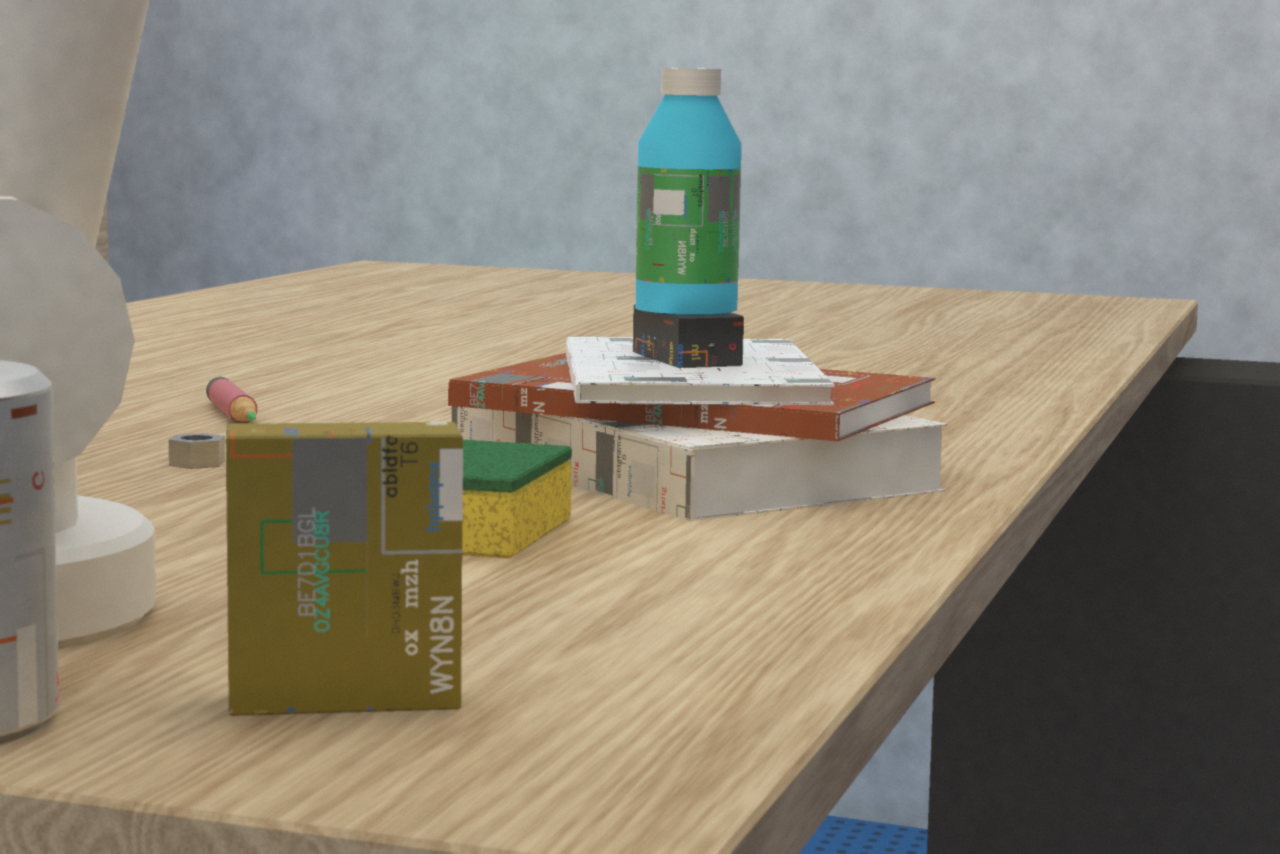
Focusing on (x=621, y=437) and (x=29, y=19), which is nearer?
(x=29, y=19)

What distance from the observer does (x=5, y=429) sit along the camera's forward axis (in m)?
0.675

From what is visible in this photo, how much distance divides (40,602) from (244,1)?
302.9cm

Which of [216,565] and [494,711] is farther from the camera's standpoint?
[216,565]

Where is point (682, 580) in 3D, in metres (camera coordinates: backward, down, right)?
(-0.927, 0.062, 0.017)

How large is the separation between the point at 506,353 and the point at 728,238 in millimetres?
506

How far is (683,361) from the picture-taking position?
1.134 metres

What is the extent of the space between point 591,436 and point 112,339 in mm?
353

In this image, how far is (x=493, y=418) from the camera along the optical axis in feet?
3.903

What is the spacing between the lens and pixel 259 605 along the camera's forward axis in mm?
720

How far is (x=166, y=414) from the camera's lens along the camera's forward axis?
1.328m

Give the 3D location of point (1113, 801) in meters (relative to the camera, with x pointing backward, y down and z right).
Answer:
(-2.008, 0.328, 0.415)

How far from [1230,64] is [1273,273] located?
28.7 centimetres

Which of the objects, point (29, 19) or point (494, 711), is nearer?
point (494, 711)

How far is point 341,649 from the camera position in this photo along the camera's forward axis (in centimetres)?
72.7

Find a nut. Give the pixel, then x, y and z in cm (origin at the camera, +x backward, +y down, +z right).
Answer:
(196, 450), at (-115.5, 1.2, -22.3)

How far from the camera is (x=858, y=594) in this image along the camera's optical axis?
35.74 inches

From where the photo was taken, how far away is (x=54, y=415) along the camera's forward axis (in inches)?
31.28
